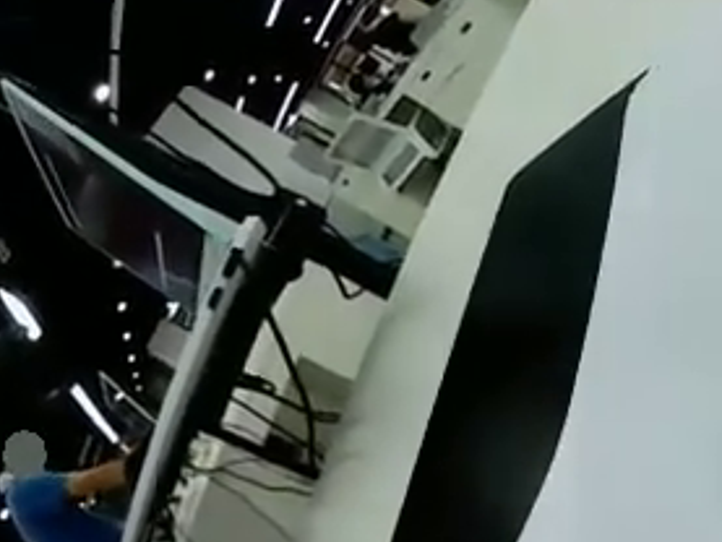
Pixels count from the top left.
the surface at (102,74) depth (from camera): 362.7 cm
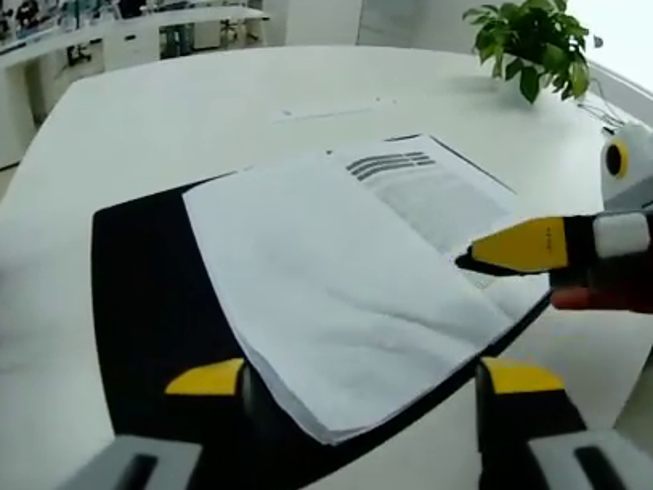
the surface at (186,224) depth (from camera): 31.5 cm
